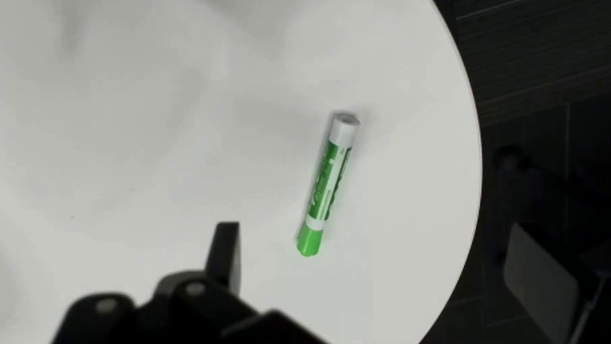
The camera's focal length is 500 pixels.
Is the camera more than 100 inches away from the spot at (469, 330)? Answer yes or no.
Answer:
no
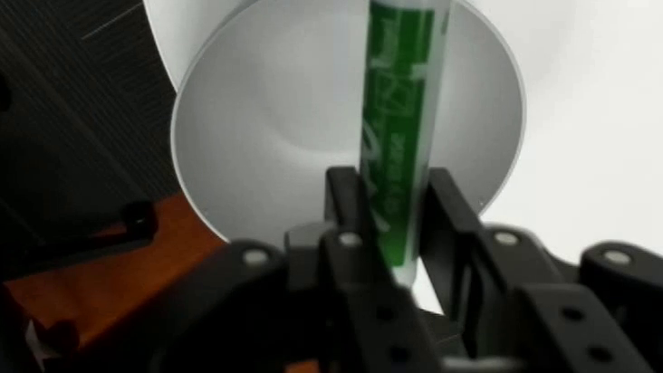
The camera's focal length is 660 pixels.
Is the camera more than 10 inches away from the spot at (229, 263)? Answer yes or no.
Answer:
no
